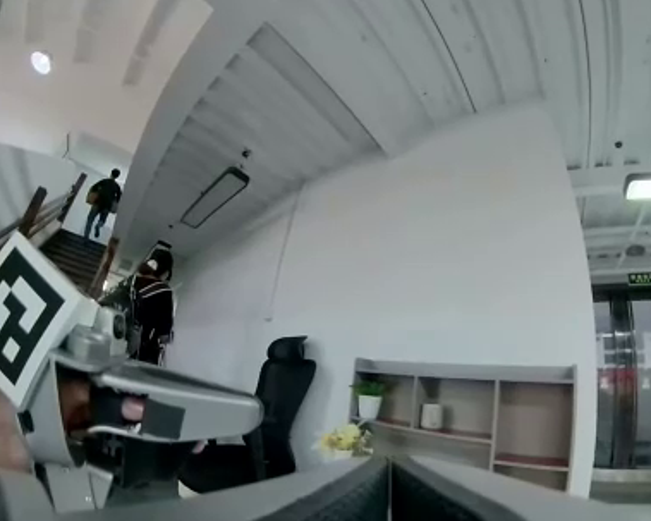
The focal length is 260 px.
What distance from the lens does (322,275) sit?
5.616 feet

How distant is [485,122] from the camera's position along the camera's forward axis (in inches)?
53.27

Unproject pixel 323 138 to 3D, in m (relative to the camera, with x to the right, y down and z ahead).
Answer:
(-0.037, -0.964, 2.077)

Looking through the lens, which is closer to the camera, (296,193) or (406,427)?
(406,427)

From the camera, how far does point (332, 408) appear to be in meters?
1.203

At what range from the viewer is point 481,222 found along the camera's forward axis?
1080mm

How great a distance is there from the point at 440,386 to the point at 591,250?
2.569 metres

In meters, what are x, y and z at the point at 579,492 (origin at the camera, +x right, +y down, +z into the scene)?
(0.782, 0.698, 0.343)

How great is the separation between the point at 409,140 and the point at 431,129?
169 mm

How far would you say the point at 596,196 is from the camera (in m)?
1.444

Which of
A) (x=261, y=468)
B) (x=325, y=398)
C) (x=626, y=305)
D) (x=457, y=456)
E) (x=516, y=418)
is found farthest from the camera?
(x=626, y=305)

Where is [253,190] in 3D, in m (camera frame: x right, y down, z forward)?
(-0.746, -0.733, 2.780)

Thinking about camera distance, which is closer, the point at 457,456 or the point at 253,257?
the point at 457,456

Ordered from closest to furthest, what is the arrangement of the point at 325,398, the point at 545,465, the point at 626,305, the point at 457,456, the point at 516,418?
the point at 545,465 < the point at 516,418 < the point at 457,456 < the point at 325,398 < the point at 626,305

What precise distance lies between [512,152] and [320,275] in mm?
1333

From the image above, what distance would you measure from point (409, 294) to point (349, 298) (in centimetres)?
38.1

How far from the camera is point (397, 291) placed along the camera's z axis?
1.242 m

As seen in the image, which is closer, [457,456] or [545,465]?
[545,465]

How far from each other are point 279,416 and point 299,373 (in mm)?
251

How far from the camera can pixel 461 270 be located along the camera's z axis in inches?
41.24

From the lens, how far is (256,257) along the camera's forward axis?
2540 millimetres

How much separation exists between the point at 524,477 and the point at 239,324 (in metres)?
2.273

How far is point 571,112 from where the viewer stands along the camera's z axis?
1.176 m
